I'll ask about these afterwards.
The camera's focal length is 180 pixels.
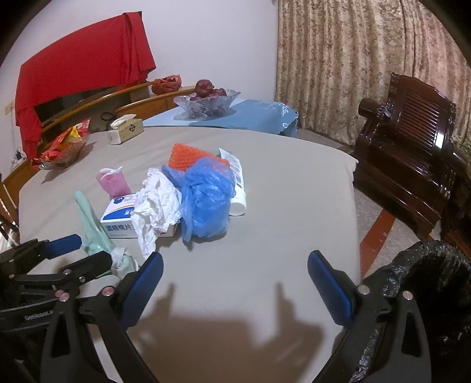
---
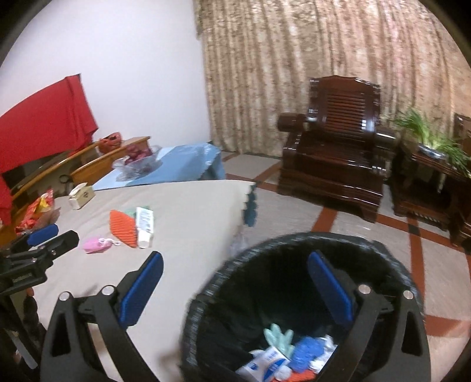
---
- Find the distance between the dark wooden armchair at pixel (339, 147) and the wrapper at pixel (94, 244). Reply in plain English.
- Straight-line distance, the dark wooden armchair at pixel (339, 147) to the wrapper at pixel (94, 244): 1.674 metres.
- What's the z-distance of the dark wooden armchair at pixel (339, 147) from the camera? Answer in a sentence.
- In camera coordinates, the dark wooden armchair at pixel (339, 147) has a depth of 1.321 metres.
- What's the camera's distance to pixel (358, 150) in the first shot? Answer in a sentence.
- Along the camera's viewing axis, pixel (358, 150) in the first shot is 0.975 metres out.
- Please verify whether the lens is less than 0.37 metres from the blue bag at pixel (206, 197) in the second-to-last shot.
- yes
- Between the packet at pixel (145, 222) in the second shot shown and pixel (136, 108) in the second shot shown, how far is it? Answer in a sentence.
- The distance of pixel (136, 108) in the second shot shown from the packet at pixel (145, 222) in the second shot shown is about 1.861 metres.
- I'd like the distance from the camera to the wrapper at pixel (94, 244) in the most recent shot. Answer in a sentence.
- The wrapper at pixel (94, 244) in the most recent shot is at a depth of 0.336 metres.
